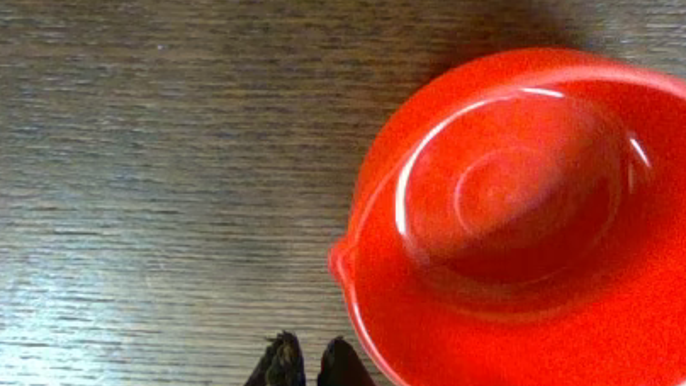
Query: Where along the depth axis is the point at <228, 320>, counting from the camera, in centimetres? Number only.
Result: 11.9
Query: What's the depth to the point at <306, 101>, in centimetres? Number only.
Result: 10.1
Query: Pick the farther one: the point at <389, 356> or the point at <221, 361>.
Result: point at <221, 361>
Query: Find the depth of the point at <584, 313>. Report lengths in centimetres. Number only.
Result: 10.3
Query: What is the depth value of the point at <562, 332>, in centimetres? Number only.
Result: 10.3
